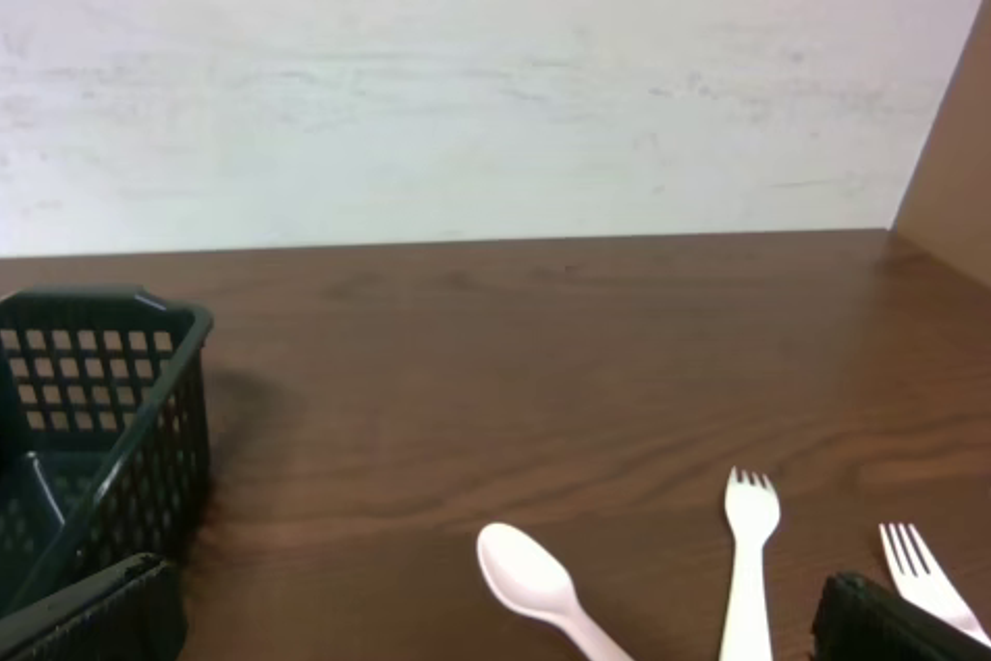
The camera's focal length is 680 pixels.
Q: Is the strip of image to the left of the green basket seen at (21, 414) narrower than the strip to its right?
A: Yes
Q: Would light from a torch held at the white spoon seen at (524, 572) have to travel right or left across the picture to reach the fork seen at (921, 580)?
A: Right
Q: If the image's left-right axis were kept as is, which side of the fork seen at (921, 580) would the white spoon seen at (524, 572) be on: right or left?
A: Left
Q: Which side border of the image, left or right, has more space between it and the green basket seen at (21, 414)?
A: Right
